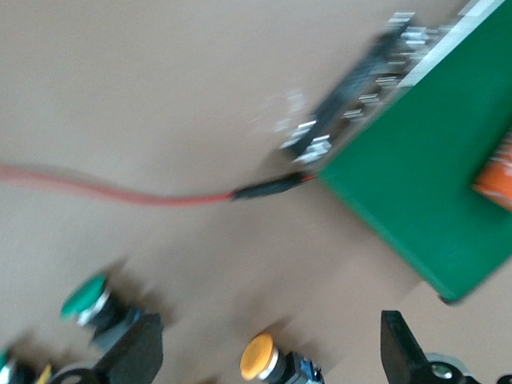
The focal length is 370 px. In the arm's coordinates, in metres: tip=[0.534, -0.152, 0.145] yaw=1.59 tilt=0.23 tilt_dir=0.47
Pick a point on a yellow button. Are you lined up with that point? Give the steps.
Yellow button: at (256, 358)
Where the gripper would land: (265, 201)
Offset right in the image ≈ -0.015 m
Offset up in the image ≈ -0.135 m
Image right, in the arm's axes = (cos(yaw), sin(yaw)) = (cos(1.59), sin(1.59)) = (-0.019, 1.000)
Image up, in the arm's axes = (-sin(yaw), cos(yaw)) = (-1.000, -0.019)
Move = offset right × image right + offset up × image up = -0.015 × (-0.019, 1.000) + (-0.135) × (-1.000, -0.019) = (0.135, -0.012) m
Goal = tip + move = (0.534, -0.152) + (0.135, -0.012) = (0.669, -0.164) m
Distance to move = √(0.135² + (-0.012)²) = 0.136 m
Lined up (within 0.02 m)? 0.136 ≥ 0.02, so no
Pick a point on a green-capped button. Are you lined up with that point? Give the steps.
Green-capped button: at (85, 295)
Where the gripper would land: (265, 201)
Offset right in the image ≈ -0.145 m
Offset up in the image ≈ -0.061 m
Image right, in the arm's axes = (cos(yaw), sin(yaw)) = (cos(1.59), sin(1.59)) = (-0.019, 1.000)
Image up, in the arm's axes = (-sin(yaw), cos(yaw)) = (-1.000, -0.019)
Move = offset right × image right + offset up × image up = -0.145 × (-0.019, 1.000) + (-0.061) × (-1.000, -0.019) = (0.064, -0.144) m
Goal = tip + move = (0.534, -0.152) + (0.064, -0.144) = (0.598, -0.296) m
Distance to move = √(0.064² + (-0.144)²) = 0.158 m
Lined up (within 0.02 m)? 0.158 ≥ 0.02, so no
